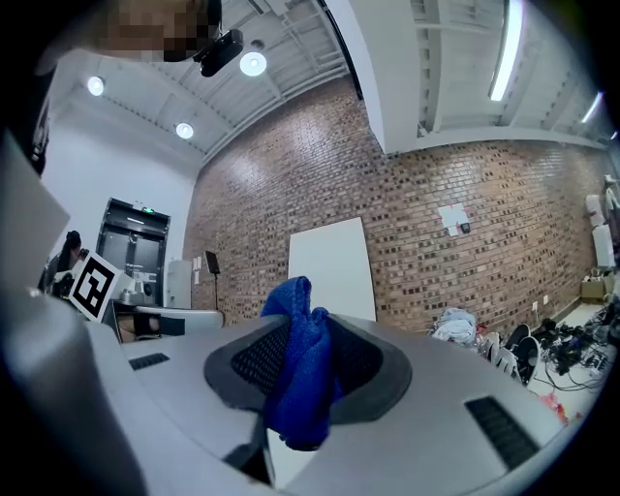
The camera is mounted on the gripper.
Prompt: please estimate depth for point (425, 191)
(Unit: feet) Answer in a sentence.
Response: It's 4.2 feet away.

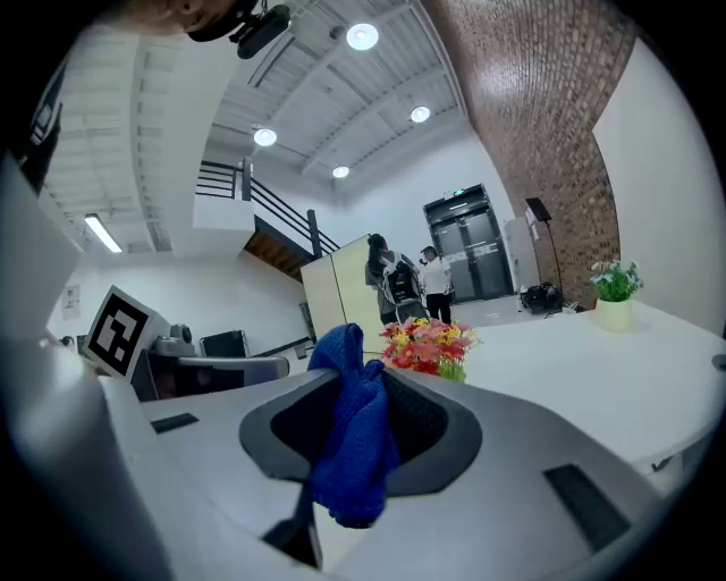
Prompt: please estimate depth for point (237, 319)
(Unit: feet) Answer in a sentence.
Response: It's 10.9 feet away.

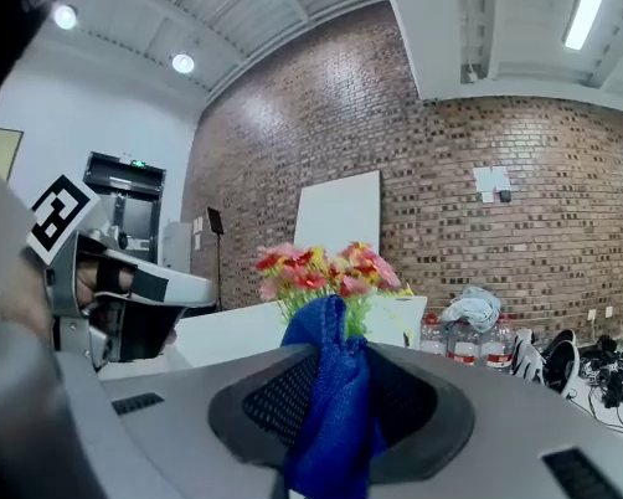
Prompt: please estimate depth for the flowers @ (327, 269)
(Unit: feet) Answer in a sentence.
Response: It's 0.7 feet away.

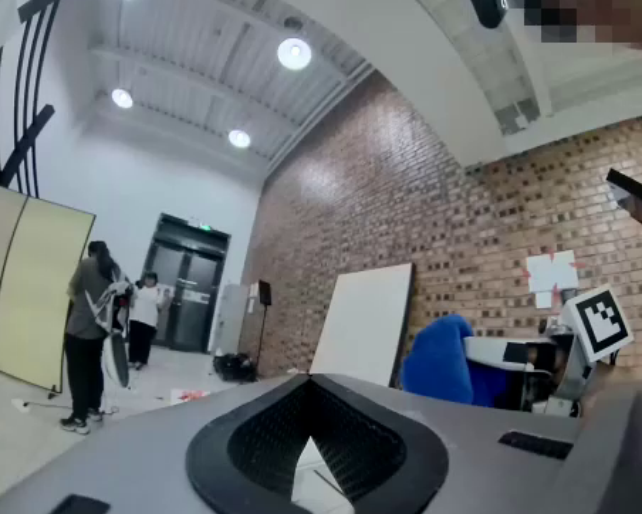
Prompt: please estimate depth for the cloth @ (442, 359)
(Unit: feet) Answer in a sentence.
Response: It's 0.6 feet away.

